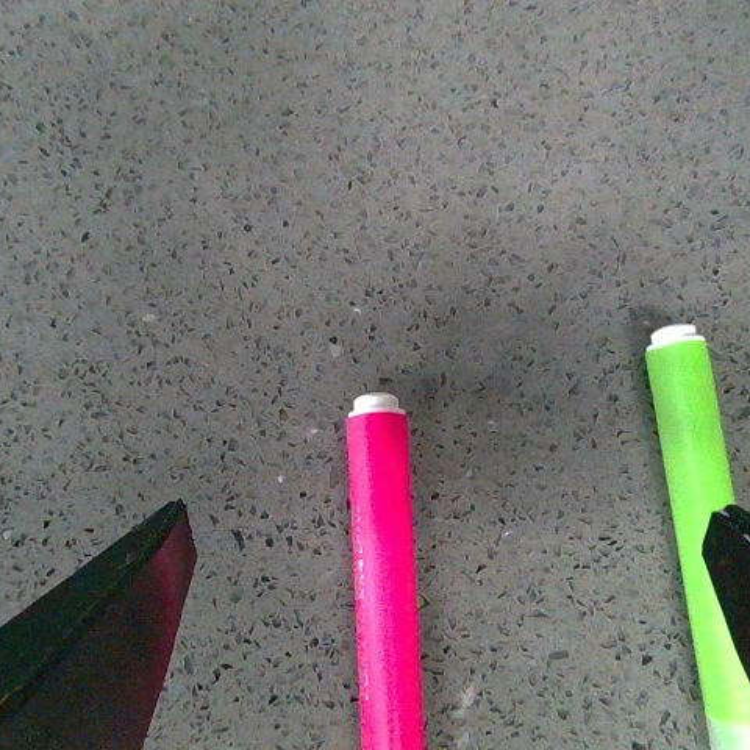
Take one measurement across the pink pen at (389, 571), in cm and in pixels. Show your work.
Physical size ≈ 1.5 cm
Endpoints: (354, 573), (415, 570)
Size in the image = √((415 - 354)² + (573 - 570)²) = 61 px
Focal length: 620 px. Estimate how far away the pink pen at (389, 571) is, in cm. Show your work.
Depth = focal length · physical size / size in the image = 620 · 1.5 / 61 = 15.2 cm
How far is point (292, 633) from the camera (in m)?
0.155
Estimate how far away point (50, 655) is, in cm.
6.6
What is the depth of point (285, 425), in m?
0.166
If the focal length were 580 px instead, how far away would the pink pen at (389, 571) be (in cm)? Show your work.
Depth = focal length · physical size / size in the image = 580 · 1.5 / 61 = 14.3 cm
